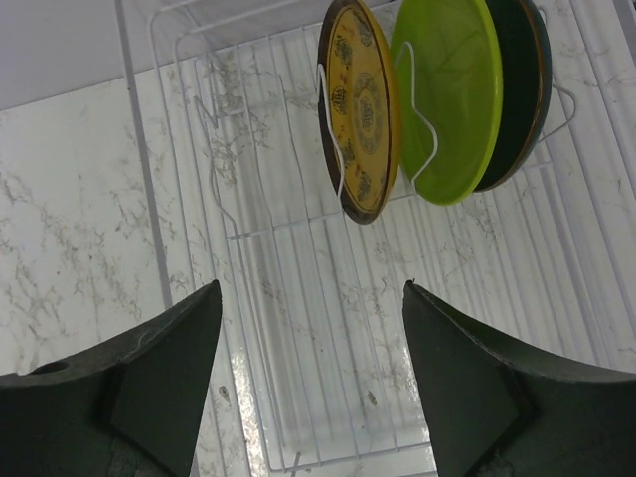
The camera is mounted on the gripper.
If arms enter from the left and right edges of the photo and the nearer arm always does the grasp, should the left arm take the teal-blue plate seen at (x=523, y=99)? no
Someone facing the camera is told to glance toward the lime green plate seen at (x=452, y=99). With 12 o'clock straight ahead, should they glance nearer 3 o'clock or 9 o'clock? 9 o'clock
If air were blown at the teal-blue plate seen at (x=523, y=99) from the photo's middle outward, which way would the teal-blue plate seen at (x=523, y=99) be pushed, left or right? right
